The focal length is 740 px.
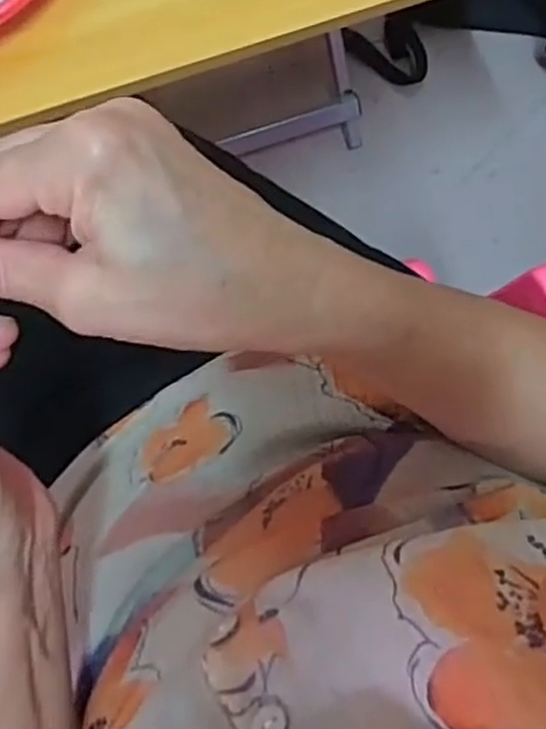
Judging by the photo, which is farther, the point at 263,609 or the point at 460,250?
the point at 460,250

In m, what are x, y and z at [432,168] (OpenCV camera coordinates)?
(0.214, -0.262, 0.943)

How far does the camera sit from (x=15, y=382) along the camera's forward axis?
0.505m

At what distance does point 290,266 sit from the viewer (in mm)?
236

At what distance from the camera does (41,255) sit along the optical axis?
9.48 inches

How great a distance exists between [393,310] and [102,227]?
10.3 centimetres

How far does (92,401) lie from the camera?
0.534 m

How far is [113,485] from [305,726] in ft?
0.634

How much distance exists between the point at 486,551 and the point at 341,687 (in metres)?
0.068

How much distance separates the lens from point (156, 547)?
38.1 cm

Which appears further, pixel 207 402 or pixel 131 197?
pixel 207 402

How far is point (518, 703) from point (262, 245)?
151 millimetres

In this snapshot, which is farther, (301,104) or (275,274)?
(301,104)

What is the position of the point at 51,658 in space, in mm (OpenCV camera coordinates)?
(-85, 112, 325)

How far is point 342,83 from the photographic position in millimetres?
843

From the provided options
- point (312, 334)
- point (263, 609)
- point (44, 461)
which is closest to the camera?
point (312, 334)

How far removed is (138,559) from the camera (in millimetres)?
385

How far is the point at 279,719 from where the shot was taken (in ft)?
0.909

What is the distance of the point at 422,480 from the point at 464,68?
0.755m

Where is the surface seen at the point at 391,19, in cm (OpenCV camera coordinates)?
(15.6, -45.9, 91.2)

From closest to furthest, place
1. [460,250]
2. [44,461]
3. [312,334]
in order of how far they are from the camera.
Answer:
[312,334] → [44,461] → [460,250]

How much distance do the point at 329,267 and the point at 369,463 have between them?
0.131 meters

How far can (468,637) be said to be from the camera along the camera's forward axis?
23.7cm
